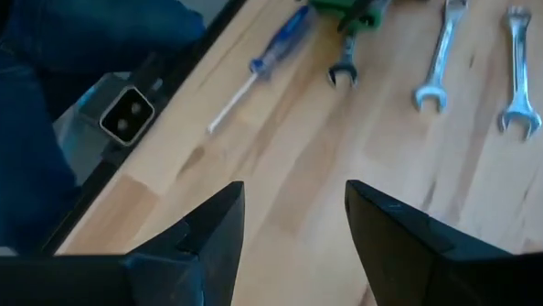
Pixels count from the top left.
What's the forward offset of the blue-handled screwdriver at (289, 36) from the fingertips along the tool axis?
~21.1 cm
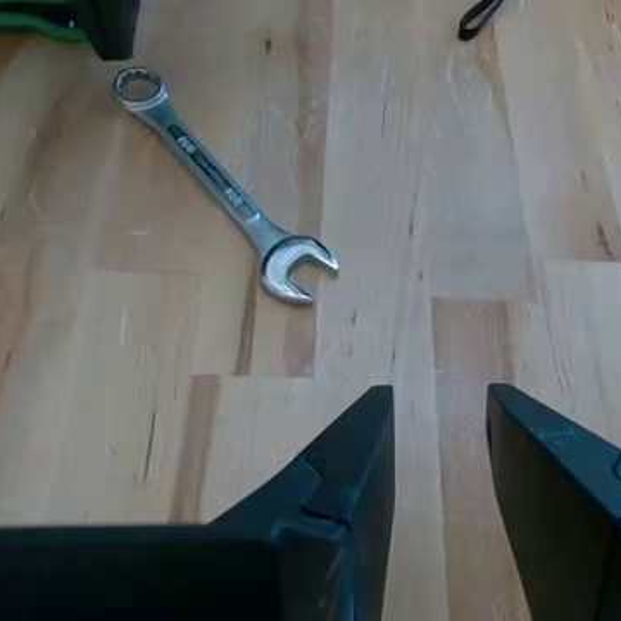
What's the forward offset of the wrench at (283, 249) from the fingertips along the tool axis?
~12.0 cm
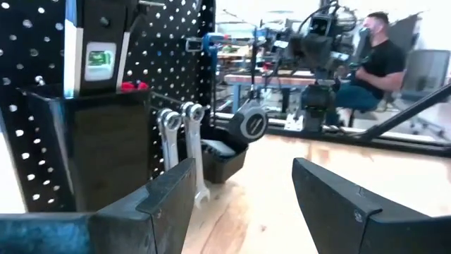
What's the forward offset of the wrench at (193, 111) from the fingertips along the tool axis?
~16.8 cm
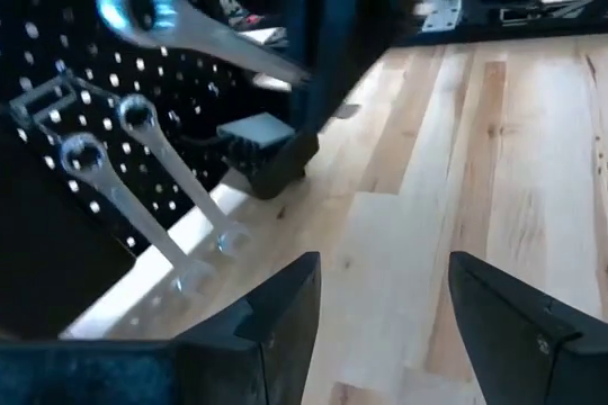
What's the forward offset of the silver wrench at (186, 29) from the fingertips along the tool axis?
~3.2 cm
